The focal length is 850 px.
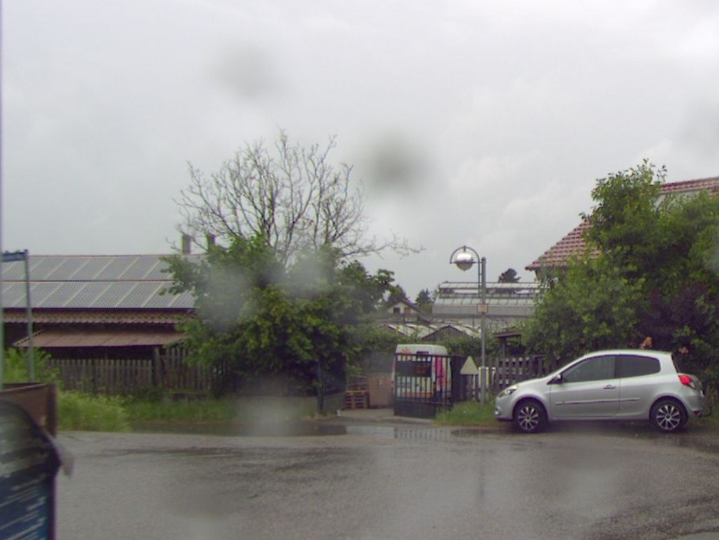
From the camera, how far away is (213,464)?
9.97 m

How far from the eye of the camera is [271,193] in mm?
29315

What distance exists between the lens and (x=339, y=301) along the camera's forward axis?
2104cm

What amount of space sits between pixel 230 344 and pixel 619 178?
10037mm

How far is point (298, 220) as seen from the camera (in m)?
35.0

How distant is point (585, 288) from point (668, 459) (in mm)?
8266

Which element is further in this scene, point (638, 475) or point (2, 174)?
point (638, 475)

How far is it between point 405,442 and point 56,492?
642cm

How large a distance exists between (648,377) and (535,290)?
12.2 ft

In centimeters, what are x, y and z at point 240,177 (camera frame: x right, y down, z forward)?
(-420, -315, 3207)

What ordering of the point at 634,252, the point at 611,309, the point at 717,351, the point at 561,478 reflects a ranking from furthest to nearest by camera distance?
1. the point at 634,252
2. the point at 611,309
3. the point at 717,351
4. the point at 561,478

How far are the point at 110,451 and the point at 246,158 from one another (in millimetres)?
22903

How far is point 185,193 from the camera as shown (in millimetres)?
30640

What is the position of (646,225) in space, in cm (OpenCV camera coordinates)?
(673, -102, 1948)

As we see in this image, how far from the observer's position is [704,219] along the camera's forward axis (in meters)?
18.7

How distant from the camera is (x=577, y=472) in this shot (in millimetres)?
9189

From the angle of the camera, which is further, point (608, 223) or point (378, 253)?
point (378, 253)

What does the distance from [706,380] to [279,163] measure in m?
19.0

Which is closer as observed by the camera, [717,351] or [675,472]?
[675,472]

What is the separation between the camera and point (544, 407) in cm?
1551

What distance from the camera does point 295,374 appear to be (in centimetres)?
2135

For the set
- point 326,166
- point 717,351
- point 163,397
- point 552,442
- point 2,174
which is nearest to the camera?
point 2,174

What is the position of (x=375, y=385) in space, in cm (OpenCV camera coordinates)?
(71, 470, 3606)
